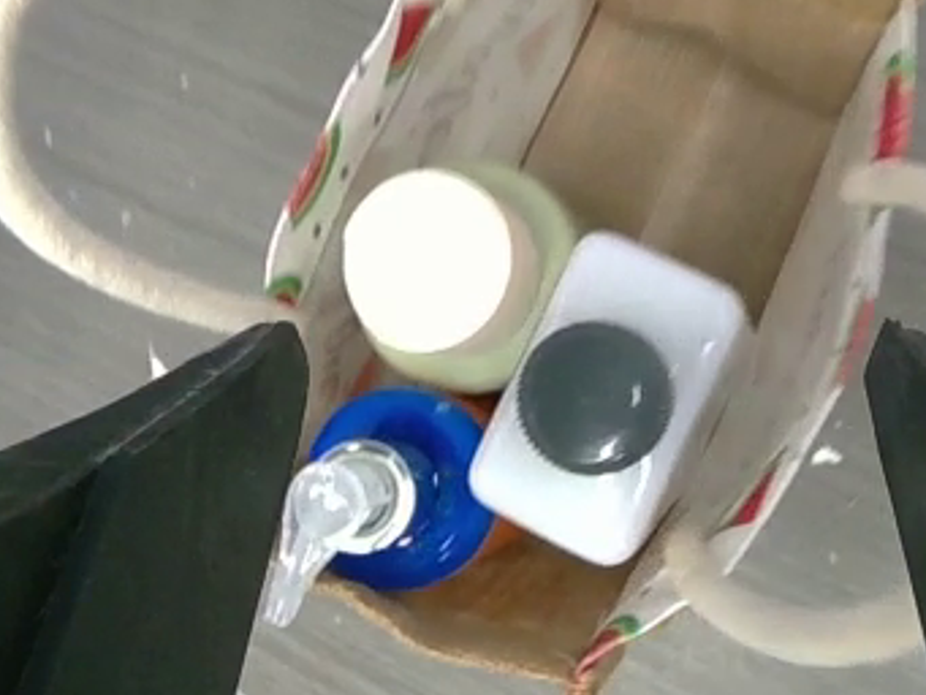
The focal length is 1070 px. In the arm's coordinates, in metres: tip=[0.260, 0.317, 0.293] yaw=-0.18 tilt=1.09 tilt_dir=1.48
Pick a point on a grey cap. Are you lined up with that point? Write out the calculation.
Grey cap: pixel (604, 416)
Where the gripper would land, going straight down: (662, 388)
Gap right in the picture: about -0.013 m
Gap up in the picture: about -0.006 m
Picture right, in the arm's axes = (cos(yaw), sin(yaw)) = (cos(-0.18), sin(-0.18)) = (0.984, -0.179)
Picture up, in the arm's axes = (-sin(yaw), cos(yaw)) = (0.179, 0.984)
Move = gap right * picture right + gap up * picture up = -0.013 * (0.984, -0.179) + (-0.006) * (0.179, 0.984) = (-0.014, -0.004) m
Goal = tip + move = (0.260, 0.317) + (-0.014, -0.004) = (0.246, 0.313) m
Distance to move = sqrt((-0.014)^2 + (-0.004)^2) = 0.015 m
Lined up (within 0.02 m)? 0.015 < 0.02, so yes
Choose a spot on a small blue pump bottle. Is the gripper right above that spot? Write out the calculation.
Small blue pump bottle: pixel (392, 484)
Where the gripper would land, going straight down: (662, 388)
Gap right in the picture: about -0.070 m
Gap up in the picture: about -0.022 m
Picture right, in the arm's axes = (cos(yaw), sin(yaw)) = (cos(-0.18), sin(-0.18)) = (0.984, -0.179)
Picture up, in the arm's axes = (-sin(yaw), cos(yaw)) = (0.179, 0.984)
Move = gap right * picture right + gap up * picture up = -0.070 * (0.984, -0.179) + (-0.022) * (0.179, 0.984) = (-0.073, -0.009) m
Goal = tip + move = (0.260, 0.317) + (-0.073, -0.009) = (0.187, 0.308) m
Distance to move = sqrt((-0.073)^2 + (-0.009)^2) = 0.074 m
Lined up (within 0.02 m)? 0.074 >= 0.02, so no
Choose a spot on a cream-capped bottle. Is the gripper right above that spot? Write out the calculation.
Cream-capped bottle: pixel (438, 272)
Where the gripper would land, going straight down: (662, 388)
Gap right in the picture: about -0.061 m
Gap up in the picture: about 0.032 m
Picture right, in the arm's axes = (cos(yaw), sin(yaw)) = (cos(-0.18), sin(-0.18)) = (0.984, -0.179)
Picture up, in the arm's axes = (-sin(yaw), cos(yaw)) = (0.179, 0.984)
Move = gap right * picture right + gap up * picture up = -0.061 * (0.984, -0.179) + 0.032 * (0.179, 0.984) = (-0.054, 0.042) m
Goal = tip + move = (0.260, 0.317) + (-0.054, 0.042) = (0.206, 0.359) m
Distance to move = sqrt((-0.054)^2 + 0.042^2) = 0.068 m
Lined up (within 0.02 m)? 0.068 >= 0.02, so no
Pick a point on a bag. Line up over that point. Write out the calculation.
Bag: pixel (682, 118)
Where the gripper would land, going straight down: (662, 388)
Gap right in the picture: about -0.010 m
Gap up in the picture: about 0.118 m
Picture right, in the arm's axes = (cos(yaw), sin(yaw)) = (cos(-0.18), sin(-0.18)) = (0.984, -0.179)
Picture up, in the arm's axes = (-sin(yaw), cos(yaw)) = (0.179, 0.984)
Move = gap right * picture right + gap up * picture up = -0.010 * (0.984, -0.179) + 0.118 * (0.179, 0.984) = (0.011, 0.118) m
Goal = tip + move = (0.260, 0.317) + (0.011, 0.118) = (0.271, 0.435) m
Distance to move = sqrt(0.011^2 + 0.118^2) = 0.119 m
Lined up already (within 0.02 m)? 0.119 >= 0.02, so no
